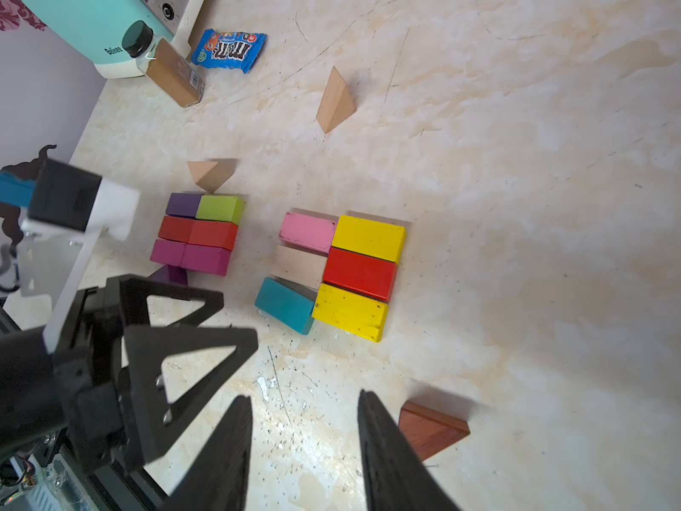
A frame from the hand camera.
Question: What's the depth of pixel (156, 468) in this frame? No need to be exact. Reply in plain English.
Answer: Close to 11 in.

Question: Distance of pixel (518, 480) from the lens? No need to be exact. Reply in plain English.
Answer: Roughly 8 in.

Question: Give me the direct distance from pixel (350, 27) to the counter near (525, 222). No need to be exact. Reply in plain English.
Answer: Best guess: 11 in.

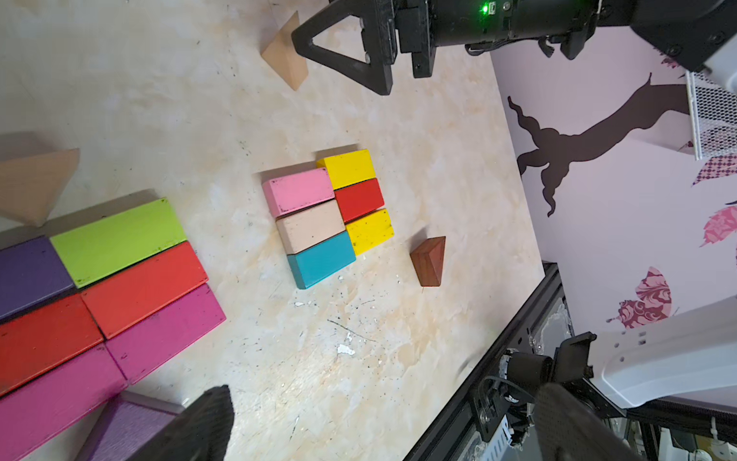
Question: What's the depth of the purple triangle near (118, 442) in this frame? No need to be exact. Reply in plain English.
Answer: Close to 7 in.

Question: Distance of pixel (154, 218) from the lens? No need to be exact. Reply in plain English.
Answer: Roughly 8 in.

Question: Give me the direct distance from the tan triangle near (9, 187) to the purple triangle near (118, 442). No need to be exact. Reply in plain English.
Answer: Best guess: 5 in.

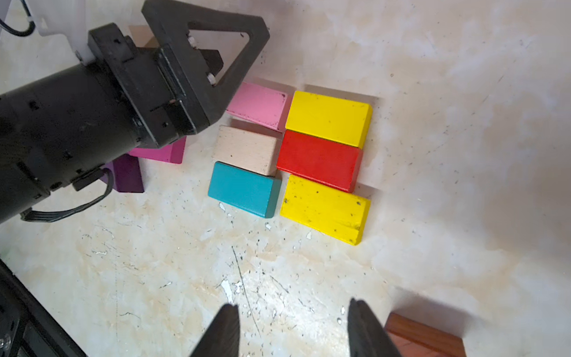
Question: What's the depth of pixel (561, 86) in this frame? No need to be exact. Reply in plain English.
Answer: Close to 7 in.

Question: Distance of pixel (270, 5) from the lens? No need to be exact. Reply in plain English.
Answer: Roughly 11 in.

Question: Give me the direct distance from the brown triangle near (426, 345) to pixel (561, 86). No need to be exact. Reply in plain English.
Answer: Best guess: 6 in.

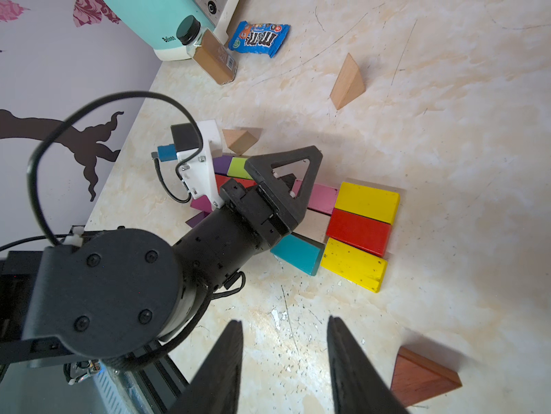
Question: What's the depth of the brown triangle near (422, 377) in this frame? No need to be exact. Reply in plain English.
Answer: Close to 7 in.

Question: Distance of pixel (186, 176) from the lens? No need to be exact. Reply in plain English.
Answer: Roughly 9 in.

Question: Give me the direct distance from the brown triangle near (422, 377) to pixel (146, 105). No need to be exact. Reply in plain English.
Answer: Best guess: 29 in.

